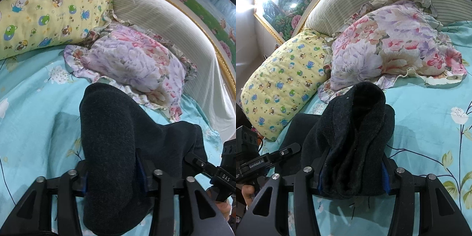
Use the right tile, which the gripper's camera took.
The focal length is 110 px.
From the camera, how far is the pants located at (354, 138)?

It's 9 cm away.

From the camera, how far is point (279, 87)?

It's 37 cm away.

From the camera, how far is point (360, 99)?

It's 11 cm away.

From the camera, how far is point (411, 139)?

It's 15 cm away.

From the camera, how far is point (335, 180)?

It's 8 cm away.

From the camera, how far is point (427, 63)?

It's 18 cm away.

